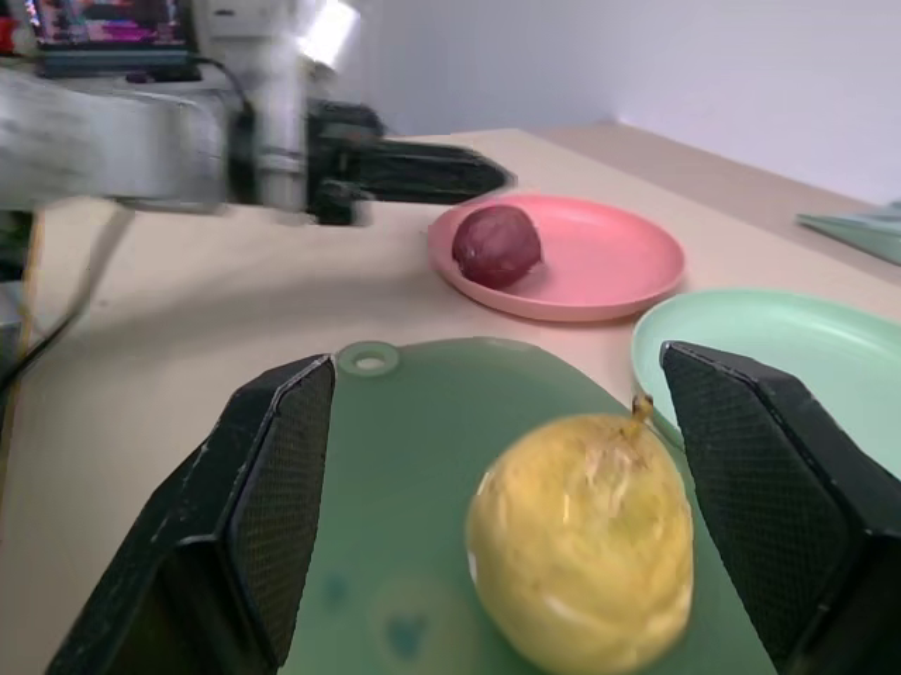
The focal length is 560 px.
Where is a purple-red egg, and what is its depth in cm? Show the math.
Pixel: (496, 243)
Opposite edges: (460, 268), (532, 224)
Span in the image = √((532 − 460)² + (268 − 224)²) = 84 px
True span ≈ 6.0 cm
Depth = focal length × true span ÷ span in the image = 560 × 6.0 ÷ 84 = 40.0 cm
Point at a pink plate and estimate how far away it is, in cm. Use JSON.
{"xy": [606, 269], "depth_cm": 42.6}
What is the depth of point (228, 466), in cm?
6.4
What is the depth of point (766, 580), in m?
0.07
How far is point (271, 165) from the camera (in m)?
0.27
